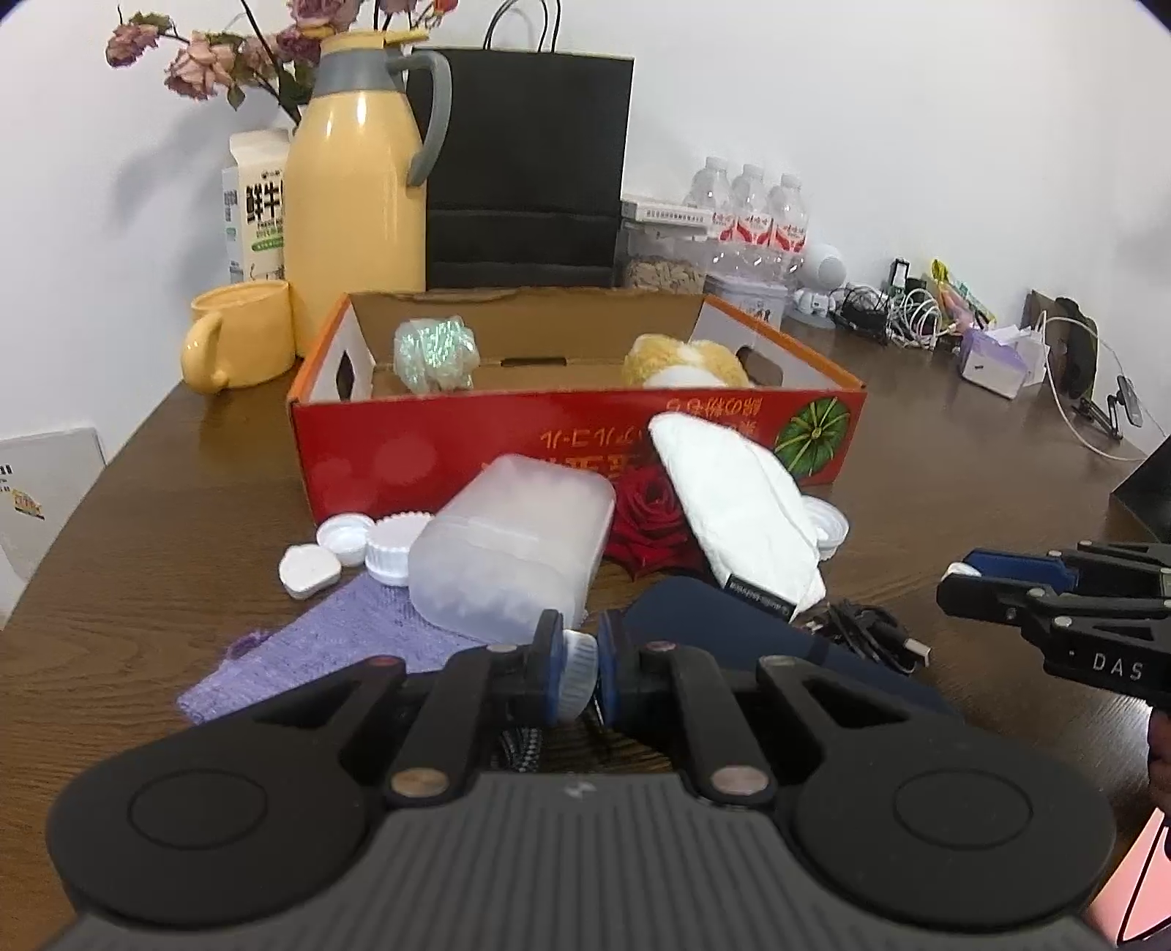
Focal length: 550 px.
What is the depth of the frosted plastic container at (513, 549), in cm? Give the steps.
Actual size ≈ 6.6 cm
Edges: (424, 525), (595, 574)
Size in the image = √((595 − 424)² + (574 − 525)²) = 178 px
Depth = focal length × actual size ÷ size in the image = 550 × 6.6 ÷ 178 = 20.4 cm
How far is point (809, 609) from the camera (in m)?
0.24
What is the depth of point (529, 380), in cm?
44.8
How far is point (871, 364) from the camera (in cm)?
63.8
